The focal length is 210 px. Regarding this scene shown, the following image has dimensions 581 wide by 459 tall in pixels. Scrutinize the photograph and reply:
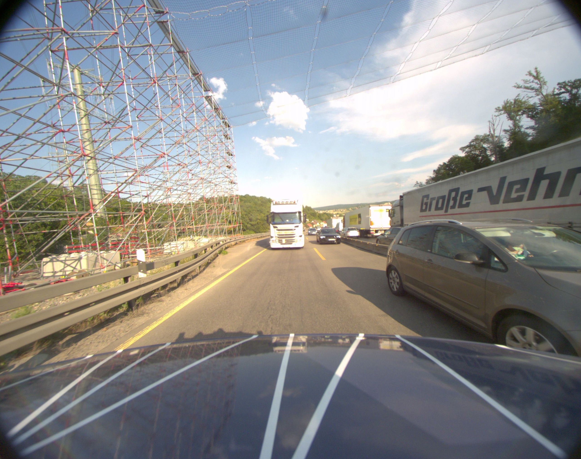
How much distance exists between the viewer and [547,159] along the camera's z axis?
271 inches

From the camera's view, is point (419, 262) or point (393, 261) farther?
point (393, 261)

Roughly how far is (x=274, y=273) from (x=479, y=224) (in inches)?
384

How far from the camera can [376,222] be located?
78.0ft

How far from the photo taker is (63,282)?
687 centimetres

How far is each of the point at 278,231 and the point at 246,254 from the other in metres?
2.72

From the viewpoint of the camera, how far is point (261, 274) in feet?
25.2

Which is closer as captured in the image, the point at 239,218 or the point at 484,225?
the point at 484,225

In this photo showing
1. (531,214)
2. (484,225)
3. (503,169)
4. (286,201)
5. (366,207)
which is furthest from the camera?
(366,207)

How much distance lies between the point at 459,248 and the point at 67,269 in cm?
1245

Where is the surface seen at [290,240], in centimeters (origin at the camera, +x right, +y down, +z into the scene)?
(-3, 79, 1432)

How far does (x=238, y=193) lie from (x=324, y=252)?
20.4m

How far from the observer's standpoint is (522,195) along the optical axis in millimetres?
7640

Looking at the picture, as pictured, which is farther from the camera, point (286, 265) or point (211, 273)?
point (286, 265)

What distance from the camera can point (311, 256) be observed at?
11882mm

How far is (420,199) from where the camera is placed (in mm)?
14123

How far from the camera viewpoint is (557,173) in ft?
21.7

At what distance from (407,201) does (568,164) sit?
9179 mm

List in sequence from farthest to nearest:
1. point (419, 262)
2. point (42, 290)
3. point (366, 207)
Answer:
point (366, 207) > point (42, 290) > point (419, 262)

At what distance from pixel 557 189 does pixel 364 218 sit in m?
19.1

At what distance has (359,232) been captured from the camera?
24.4 m

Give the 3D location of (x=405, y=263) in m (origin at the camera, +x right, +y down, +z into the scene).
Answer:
(2.18, 0.64, 3.87)

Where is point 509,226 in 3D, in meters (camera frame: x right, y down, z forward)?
(8.78, -0.11, 8.18)
